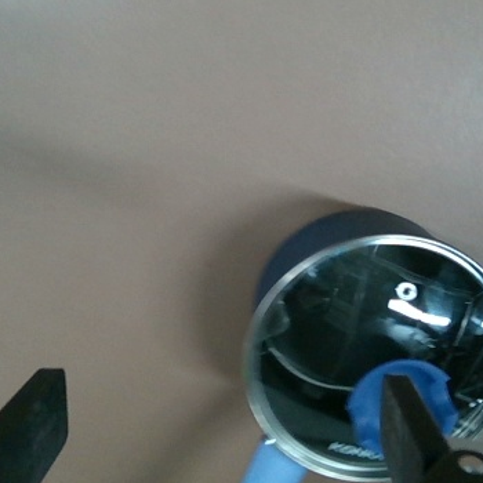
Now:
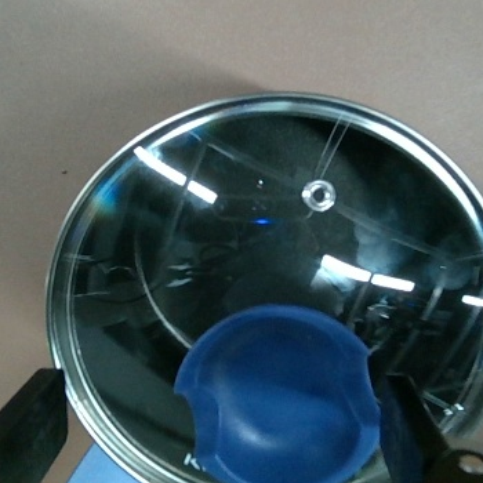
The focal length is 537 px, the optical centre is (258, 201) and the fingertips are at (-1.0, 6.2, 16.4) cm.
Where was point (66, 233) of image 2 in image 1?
[254, 338]
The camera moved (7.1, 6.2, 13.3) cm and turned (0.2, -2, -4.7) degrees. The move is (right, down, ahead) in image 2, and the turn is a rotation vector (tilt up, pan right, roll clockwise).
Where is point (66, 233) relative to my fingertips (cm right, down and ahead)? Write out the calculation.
Same point in image 1: (254, 338)
Lens distortion: small
With the camera's turn undone = (254, 338) rotated by (-0.2, 2, 4.7) degrees = (261, 340)
Disparity in x = 261 − 66 = 195 px
Pixels from centre = 261 − 258 = 3 px
Depth = (focal length × move right − pixels from centre × move ahead) ÷ disparity = (537 × 7.1 − 3 × 13.3) ÷ 195 = (3812.7 − 39.9) ÷ 195 = 3772.8 ÷ 195 = 19.3 cm
Right of the camera = (x − centre x) × depth ÷ focal length = (66 − 258) × 19.3 ÷ 537 = -6.9 cm
Down from the camera = (y − centre y) × depth ÷ focal length = (233 − 201) × 19.3 ÷ 537 = 1.2 cm
From the fingertips = (right, down, depth) − fingertips = (-6.9, 1.2, 19.3) − (-1.0, 6.2, 16.4) = (-5.9, -5.0, 2.9) cm
Would closing now pinch that exact spot? no
